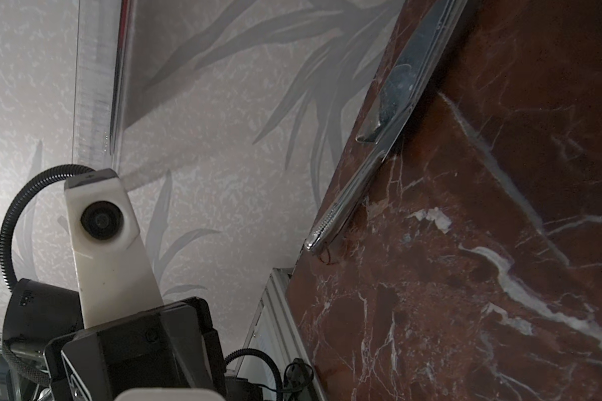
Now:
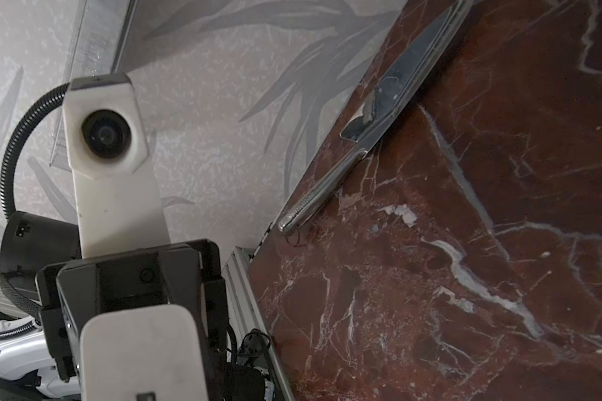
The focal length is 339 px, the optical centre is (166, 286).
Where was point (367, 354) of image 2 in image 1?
[414, 387]
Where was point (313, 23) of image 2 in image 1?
[313, 29]
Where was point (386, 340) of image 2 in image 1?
[433, 371]
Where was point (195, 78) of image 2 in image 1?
[199, 113]
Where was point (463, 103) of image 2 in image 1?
[487, 81]
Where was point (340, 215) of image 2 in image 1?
[369, 226]
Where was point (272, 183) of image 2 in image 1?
[300, 198]
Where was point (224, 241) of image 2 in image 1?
[260, 265]
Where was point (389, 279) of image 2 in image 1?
[428, 297]
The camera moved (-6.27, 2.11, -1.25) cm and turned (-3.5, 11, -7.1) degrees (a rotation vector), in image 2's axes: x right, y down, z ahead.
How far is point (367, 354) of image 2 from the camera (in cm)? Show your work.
Match in image 1: (414, 387)
Lens distortion: small, but non-square pixels can throw off triangulation
Depth ≈ 35.9 cm
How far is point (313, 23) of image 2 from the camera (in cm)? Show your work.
Match in image 1: (313, 29)
Lens distortion: small, but non-square pixels can throw off triangulation
Depth ≈ 51.0 cm
